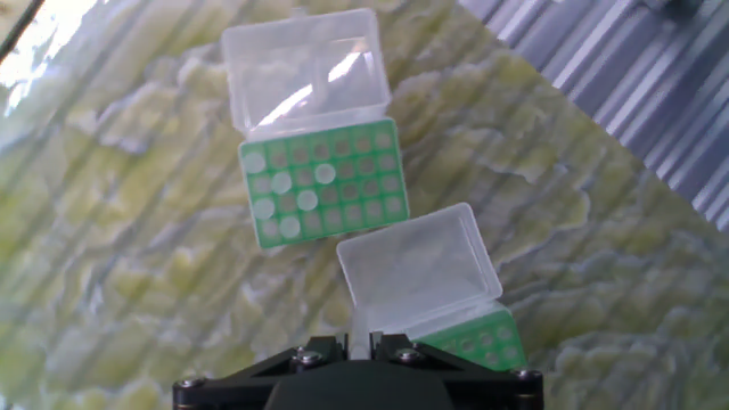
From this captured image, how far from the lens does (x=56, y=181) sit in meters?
0.51

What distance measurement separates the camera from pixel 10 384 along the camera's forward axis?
0.53 metres

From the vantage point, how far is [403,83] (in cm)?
53.7

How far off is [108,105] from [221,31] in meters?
0.13

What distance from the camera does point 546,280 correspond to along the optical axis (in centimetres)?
57.7

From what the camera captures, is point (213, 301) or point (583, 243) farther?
point (583, 243)

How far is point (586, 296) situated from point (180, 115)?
48.0 cm

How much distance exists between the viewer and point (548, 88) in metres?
0.55

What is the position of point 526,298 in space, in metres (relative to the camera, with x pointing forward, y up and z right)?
(0.577, -0.110, 0.178)

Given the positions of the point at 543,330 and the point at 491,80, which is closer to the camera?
the point at 491,80

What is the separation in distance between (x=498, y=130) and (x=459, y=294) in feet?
0.60

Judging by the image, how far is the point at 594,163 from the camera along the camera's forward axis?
0.57 metres

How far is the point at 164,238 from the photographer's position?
52.9 cm

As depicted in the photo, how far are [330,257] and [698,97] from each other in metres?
0.45

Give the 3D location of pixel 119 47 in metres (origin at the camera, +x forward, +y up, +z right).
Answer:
(0.504, 0.149, -0.243)

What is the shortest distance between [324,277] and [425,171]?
0.16 m

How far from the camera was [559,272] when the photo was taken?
22.73 inches

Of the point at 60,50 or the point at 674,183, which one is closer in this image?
the point at 60,50

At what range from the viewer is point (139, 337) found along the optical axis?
53.7 cm

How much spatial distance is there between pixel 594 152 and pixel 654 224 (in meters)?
0.11

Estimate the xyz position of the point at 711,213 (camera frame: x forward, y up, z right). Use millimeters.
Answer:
(590, -15, 392)
